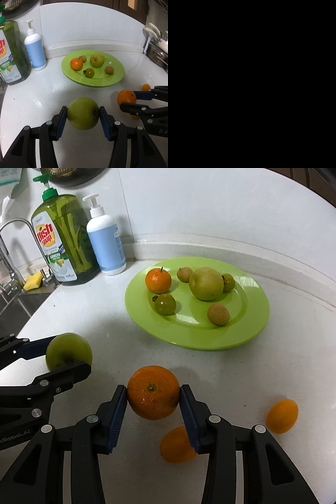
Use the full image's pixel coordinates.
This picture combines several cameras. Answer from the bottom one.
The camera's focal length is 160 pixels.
The mandarin at (153, 392) is roughly 37 millimeters across.
In this image, the depth of the mandarin at (153, 392) is roughly 103 millimeters.
Going straight from the white countertop at (78, 312) to the dish soap bottle at (61, 237) covers 160 millimeters.
